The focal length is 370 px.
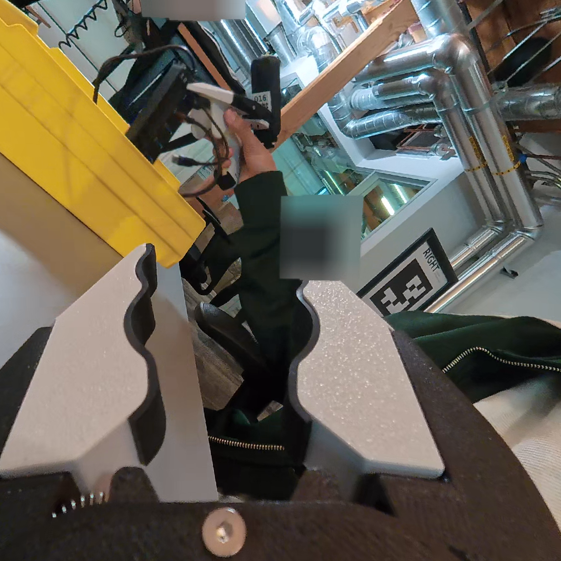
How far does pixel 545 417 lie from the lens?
317 millimetres

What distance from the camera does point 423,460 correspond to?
67 mm

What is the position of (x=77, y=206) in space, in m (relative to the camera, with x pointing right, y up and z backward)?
(-0.222, 0.081, -0.370)

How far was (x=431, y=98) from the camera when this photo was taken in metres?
2.77

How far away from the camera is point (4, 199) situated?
0.880 ft

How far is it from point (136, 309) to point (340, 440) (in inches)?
2.37

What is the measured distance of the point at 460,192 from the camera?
132.91 inches

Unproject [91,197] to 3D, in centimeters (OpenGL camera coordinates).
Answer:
(-20.5, 9.0, -37.0)

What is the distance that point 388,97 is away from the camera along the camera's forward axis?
3.21 m

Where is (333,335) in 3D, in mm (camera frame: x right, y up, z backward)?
(12, -13, -93)

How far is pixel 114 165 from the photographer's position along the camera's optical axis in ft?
1.18

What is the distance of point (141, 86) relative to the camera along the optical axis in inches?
61.82

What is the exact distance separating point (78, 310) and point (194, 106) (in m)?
0.48

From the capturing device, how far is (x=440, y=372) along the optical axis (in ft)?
0.28

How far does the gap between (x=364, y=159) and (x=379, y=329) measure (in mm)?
4979
